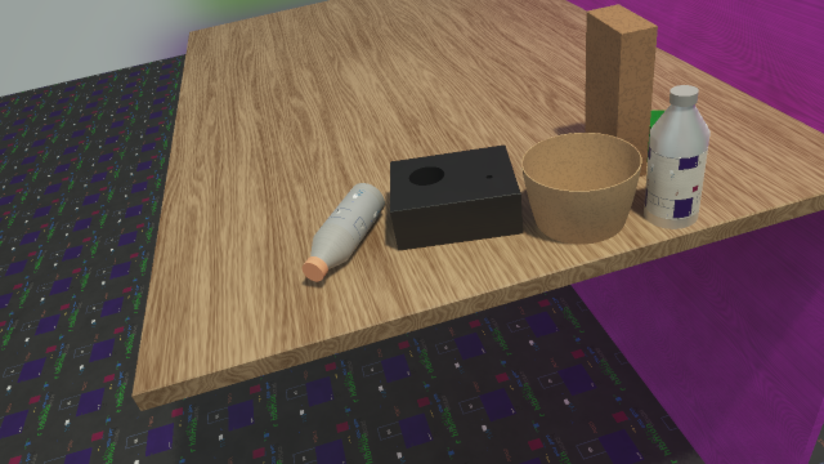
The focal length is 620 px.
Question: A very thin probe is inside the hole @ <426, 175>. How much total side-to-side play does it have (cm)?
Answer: 5.0 cm

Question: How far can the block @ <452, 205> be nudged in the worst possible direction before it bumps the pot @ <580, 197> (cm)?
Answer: 0.8 cm

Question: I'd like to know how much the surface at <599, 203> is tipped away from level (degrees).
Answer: 83 degrees

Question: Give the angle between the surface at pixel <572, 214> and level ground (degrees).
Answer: 81 degrees

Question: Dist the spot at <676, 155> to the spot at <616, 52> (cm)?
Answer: 16.1 cm

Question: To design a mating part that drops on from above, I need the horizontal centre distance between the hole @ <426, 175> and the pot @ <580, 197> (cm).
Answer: 20.4 cm

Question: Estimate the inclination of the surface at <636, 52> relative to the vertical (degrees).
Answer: 0 degrees

